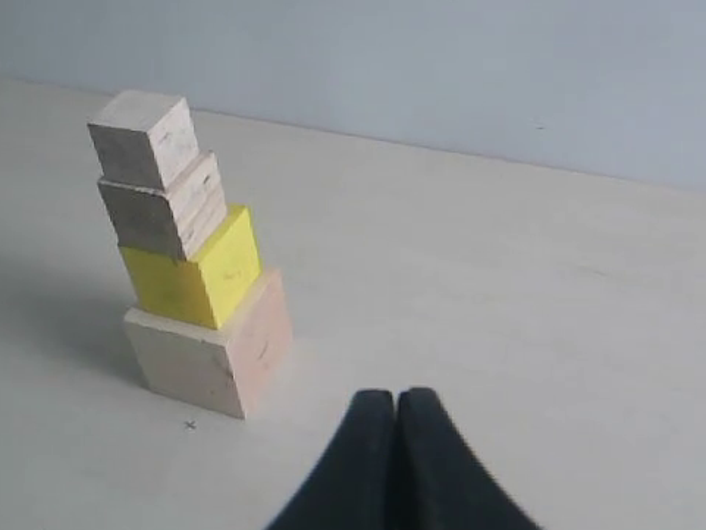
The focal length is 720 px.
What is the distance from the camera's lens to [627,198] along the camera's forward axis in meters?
0.669

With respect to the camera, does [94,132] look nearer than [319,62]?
Yes

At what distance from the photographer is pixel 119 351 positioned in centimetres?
58.4

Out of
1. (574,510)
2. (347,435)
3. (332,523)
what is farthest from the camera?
(574,510)

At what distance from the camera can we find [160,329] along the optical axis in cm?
49.1

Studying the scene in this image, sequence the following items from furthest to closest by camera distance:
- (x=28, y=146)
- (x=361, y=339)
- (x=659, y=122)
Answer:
(x=28, y=146)
(x=659, y=122)
(x=361, y=339)

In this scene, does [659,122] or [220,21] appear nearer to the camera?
[659,122]

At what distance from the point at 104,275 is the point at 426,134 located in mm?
341

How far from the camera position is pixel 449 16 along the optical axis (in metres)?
0.647

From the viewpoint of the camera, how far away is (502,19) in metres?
0.628

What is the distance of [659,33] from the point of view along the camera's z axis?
0.584 metres

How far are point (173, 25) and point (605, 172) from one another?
47.5 cm

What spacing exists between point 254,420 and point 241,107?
0.418m

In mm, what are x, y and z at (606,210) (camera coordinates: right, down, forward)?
(235, -50, 659)

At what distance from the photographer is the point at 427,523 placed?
0.259ft

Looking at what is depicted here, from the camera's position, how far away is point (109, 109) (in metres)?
0.408

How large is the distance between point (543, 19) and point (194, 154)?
1.149 ft

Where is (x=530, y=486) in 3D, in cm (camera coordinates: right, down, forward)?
(11.4, 14.3, 46.8)

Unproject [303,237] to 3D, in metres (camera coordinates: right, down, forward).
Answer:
(-0.046, -0.026, 0.668)

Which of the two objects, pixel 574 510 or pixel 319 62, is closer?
pixel 574 510

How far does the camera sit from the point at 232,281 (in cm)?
48.2

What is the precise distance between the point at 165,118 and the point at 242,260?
12.2 cm

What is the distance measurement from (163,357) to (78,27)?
1.627 ft
